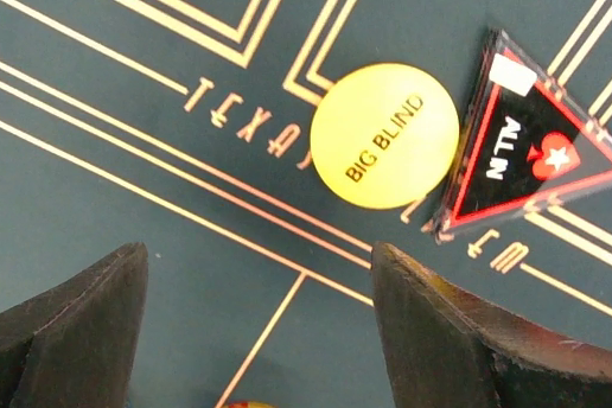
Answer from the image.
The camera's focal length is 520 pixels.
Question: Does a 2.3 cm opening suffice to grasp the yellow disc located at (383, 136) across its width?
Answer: no

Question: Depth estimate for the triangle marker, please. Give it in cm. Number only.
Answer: 16.5

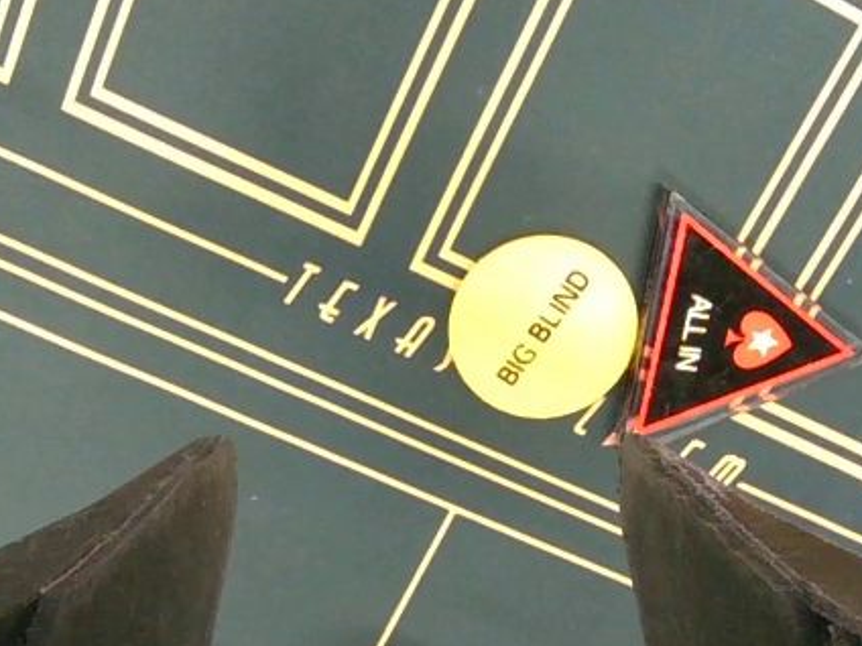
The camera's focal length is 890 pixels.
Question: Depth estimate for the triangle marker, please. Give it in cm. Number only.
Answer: 22.3

